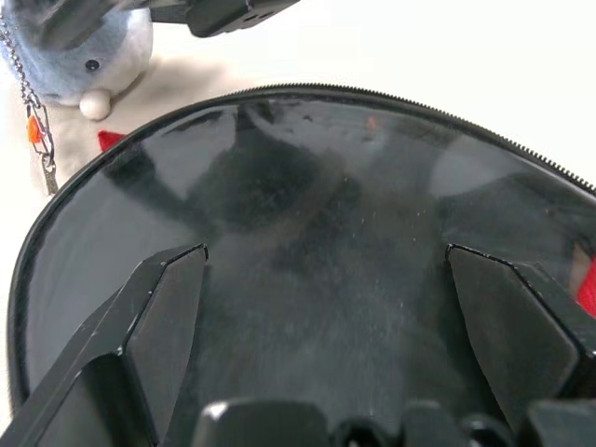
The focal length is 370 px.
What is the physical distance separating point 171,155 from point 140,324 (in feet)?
0.296

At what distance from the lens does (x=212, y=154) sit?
14.0 centimetres

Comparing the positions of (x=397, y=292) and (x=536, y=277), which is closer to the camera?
(x=536, y=277)

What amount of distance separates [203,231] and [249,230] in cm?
1.5

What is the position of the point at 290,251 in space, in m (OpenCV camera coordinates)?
(-0.002, 0.008, 0.114)

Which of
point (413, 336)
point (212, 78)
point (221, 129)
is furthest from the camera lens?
point (212, 78)

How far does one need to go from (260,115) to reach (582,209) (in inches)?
4.59

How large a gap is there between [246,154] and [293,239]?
44mm

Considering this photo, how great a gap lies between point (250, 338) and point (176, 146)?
8.1 centimetres

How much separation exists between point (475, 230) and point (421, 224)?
16 millimetres

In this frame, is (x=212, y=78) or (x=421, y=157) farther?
(x=212, y=78)

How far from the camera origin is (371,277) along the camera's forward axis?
0.351 ft

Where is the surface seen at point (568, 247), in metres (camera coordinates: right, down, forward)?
(0.080, 0.007, 0.108)

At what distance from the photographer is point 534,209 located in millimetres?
115

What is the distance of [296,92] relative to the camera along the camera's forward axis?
0.151 metres

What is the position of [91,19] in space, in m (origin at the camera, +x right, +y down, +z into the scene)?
(-0.074, -0.074, 0.130)

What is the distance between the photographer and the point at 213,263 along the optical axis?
11.1cm

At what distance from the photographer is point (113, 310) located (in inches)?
2.57

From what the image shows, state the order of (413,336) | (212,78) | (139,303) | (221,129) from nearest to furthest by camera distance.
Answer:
(139,303), (413,336), (221,129), (212,78)

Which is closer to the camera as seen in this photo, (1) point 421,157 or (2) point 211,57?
(1) point 421,157

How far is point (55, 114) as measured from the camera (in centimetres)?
19.0

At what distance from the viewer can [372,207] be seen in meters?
0.122

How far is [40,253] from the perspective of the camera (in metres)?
0.112
